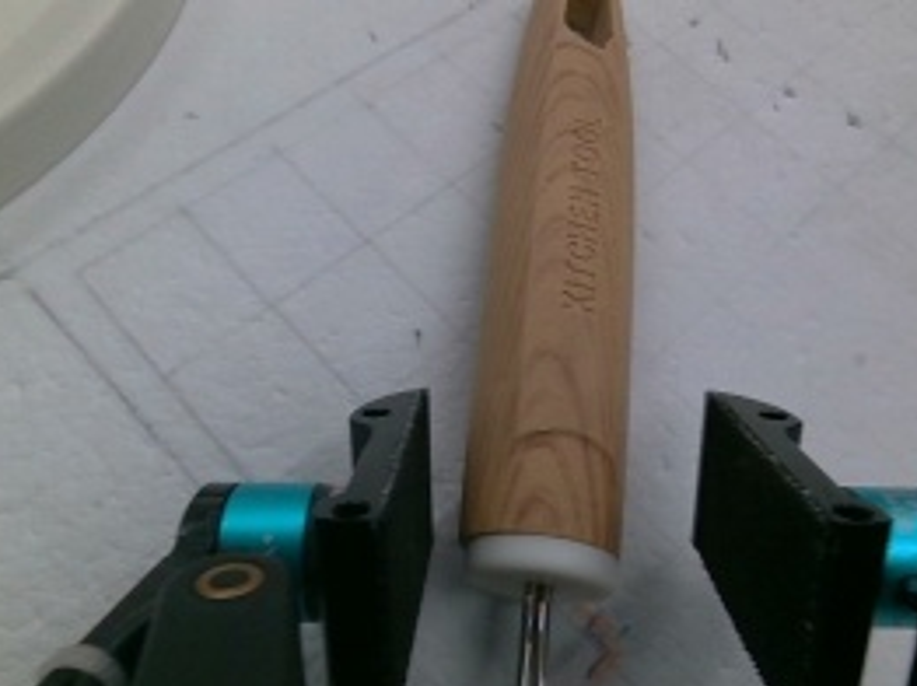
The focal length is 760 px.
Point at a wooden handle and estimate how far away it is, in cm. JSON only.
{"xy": [547, 435], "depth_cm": 9.7}
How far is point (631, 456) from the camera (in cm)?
12.0
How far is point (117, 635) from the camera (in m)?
0.064
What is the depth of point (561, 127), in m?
0.123
